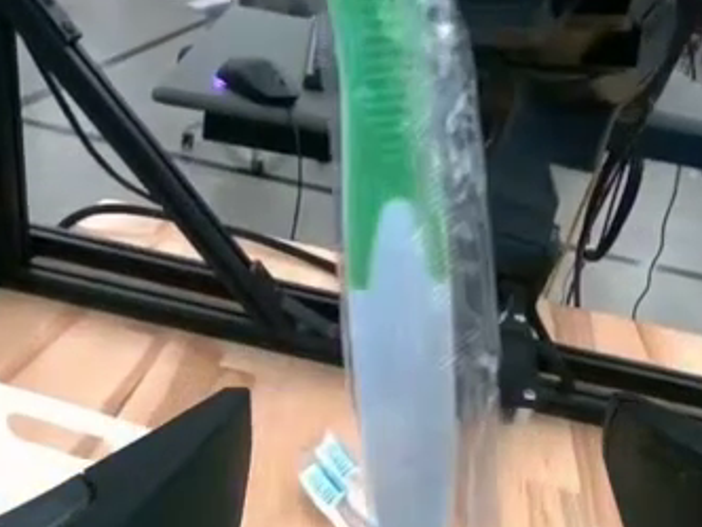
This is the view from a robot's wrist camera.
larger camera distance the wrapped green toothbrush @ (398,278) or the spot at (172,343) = the spot at (172,343)
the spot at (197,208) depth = 49.3 centimeters
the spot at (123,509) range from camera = 6.5 centimeters
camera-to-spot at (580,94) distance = 22.7 centimeters
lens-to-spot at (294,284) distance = 58.1 centimeters
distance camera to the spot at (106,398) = 45.0 centimeters
